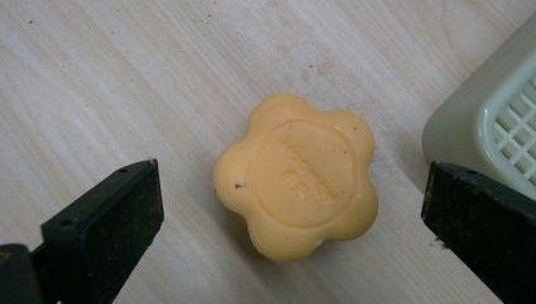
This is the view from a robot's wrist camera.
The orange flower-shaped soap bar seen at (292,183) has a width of 60 mm.
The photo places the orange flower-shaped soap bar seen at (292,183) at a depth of 98 mm.
